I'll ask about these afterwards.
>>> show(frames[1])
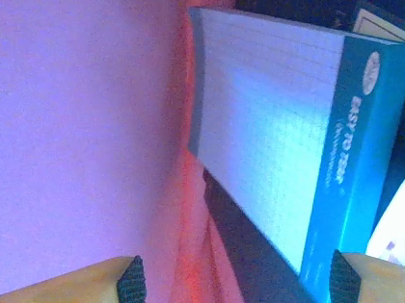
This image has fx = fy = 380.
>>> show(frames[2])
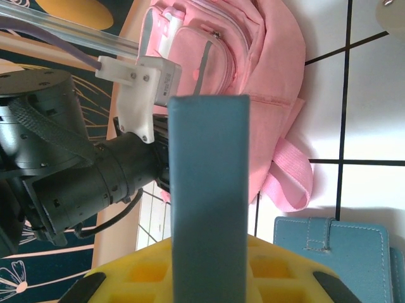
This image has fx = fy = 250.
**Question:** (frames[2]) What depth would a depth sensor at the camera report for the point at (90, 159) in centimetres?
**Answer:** 18.1

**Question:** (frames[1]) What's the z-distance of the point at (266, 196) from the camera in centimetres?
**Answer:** 16.6

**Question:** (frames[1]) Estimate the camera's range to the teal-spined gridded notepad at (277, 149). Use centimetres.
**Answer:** 15.2

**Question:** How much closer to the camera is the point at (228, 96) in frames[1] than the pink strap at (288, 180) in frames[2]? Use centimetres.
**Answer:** 5.7

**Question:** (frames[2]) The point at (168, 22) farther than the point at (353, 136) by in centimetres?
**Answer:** 18.5

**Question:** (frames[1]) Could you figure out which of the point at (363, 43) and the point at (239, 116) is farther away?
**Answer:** point at (239, 116)

